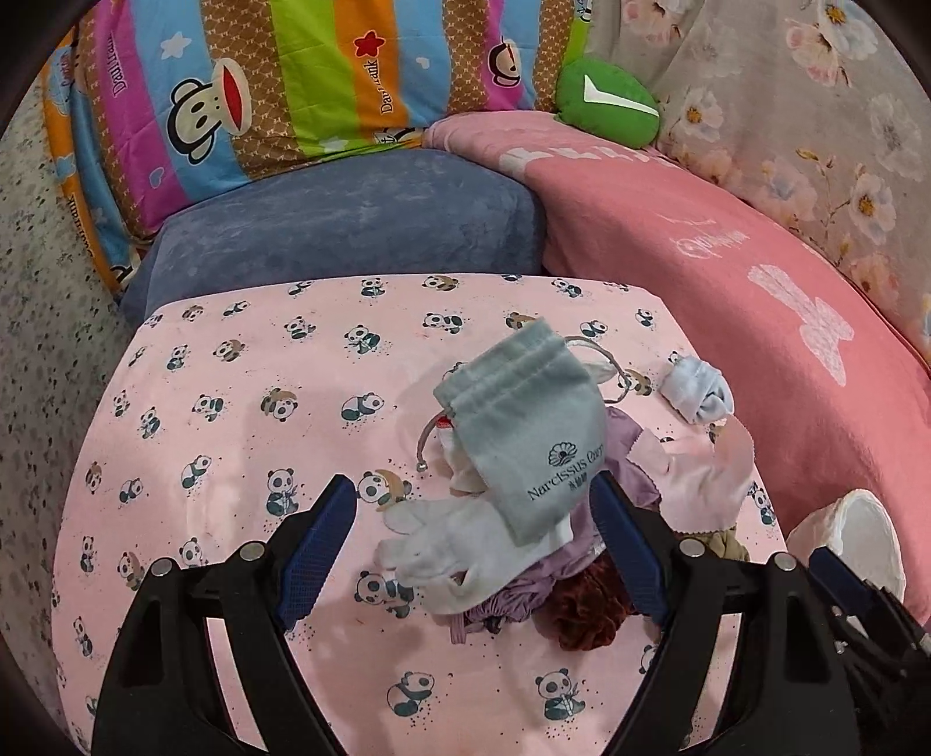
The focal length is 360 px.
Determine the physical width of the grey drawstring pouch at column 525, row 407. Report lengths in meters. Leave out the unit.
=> 0.074
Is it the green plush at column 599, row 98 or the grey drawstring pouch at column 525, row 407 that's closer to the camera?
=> grey drawstring pouch
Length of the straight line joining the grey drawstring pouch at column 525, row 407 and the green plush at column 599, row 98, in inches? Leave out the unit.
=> 43.6
